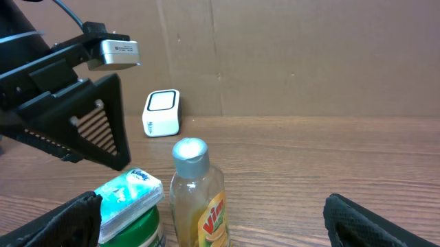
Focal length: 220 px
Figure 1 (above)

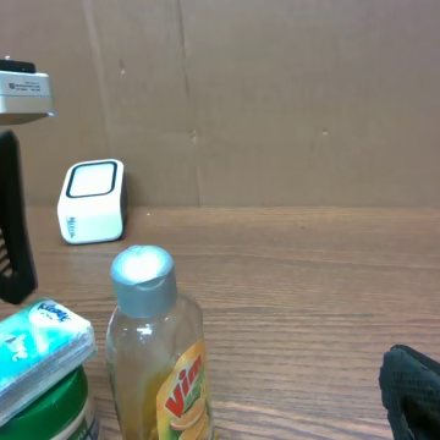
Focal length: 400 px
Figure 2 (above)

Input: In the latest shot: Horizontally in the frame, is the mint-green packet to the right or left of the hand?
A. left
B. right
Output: A
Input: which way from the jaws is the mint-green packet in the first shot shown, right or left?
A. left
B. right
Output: A
